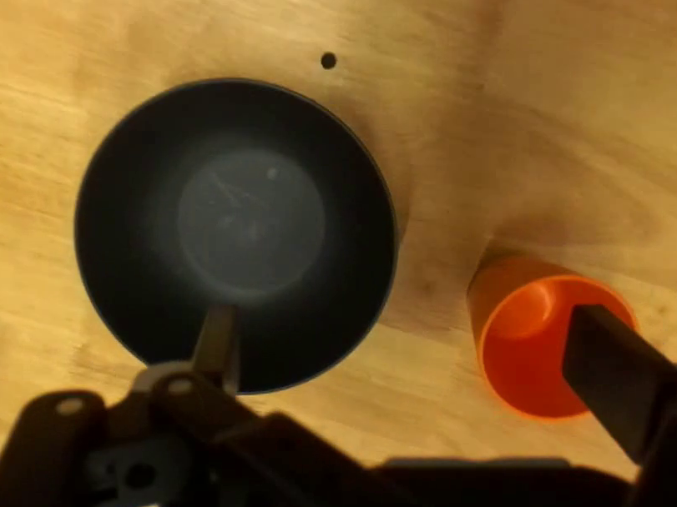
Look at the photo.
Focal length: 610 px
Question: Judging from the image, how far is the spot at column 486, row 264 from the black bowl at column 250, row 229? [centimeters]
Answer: About 14.7 centimeters.

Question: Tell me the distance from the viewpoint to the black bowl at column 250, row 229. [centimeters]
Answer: About 38.2 centimeters.

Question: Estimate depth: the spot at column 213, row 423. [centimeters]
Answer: About 10.1 centimeters.

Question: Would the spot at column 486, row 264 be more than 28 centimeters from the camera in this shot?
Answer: Yes.

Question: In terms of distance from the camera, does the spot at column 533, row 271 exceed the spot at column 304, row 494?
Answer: Yes.

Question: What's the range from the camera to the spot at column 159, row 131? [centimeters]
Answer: About 33.1 centimeters.

